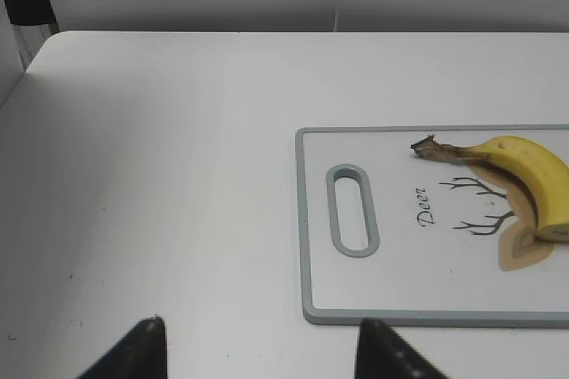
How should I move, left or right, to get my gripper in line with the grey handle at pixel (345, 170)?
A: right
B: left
A: right
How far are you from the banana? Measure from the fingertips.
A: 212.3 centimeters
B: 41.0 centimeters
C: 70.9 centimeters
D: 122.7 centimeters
B: 41.0 centimeters
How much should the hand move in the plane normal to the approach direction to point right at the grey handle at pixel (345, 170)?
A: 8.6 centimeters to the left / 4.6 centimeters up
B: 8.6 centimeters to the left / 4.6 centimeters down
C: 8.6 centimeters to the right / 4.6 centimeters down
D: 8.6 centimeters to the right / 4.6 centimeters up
C: 8.6 centimeters to the right / 4.6 centimeters down
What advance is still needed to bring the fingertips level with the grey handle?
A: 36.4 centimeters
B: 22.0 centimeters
A: 36.4 centimeters
